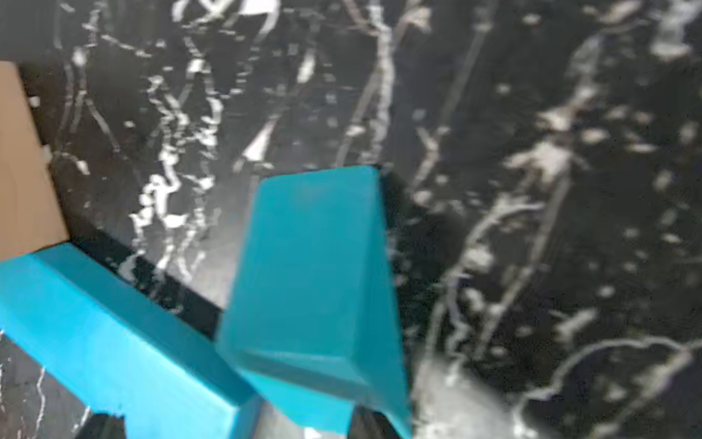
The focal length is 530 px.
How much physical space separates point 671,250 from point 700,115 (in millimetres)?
22

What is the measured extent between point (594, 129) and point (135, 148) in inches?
4.33

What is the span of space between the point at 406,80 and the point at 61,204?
0.368ft

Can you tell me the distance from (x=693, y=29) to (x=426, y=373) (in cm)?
7.8

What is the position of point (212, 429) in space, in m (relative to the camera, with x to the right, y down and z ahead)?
(-0.034, 0.046, 0.129)

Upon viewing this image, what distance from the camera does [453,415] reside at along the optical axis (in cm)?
12.6

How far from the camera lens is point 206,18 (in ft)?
0.418

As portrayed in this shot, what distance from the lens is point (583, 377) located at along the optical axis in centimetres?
11.7

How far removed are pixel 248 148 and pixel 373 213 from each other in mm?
37

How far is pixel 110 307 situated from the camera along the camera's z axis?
0.136 metres

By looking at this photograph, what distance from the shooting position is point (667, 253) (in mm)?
108

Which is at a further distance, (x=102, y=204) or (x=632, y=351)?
(x=102, y=204)

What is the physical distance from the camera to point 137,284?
15.0 cm

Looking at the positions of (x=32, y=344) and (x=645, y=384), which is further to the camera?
(x=32, y=344)

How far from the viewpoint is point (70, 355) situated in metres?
0.142

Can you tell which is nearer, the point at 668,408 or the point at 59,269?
the point at 668,408

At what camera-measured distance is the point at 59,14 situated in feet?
0.467

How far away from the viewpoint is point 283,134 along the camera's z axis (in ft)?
0.415

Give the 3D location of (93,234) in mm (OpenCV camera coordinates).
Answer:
(-79, 5, 152)

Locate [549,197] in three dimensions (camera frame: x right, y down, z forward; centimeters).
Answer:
(3.6, -0.5, 11.2)

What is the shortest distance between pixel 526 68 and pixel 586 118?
0.013m
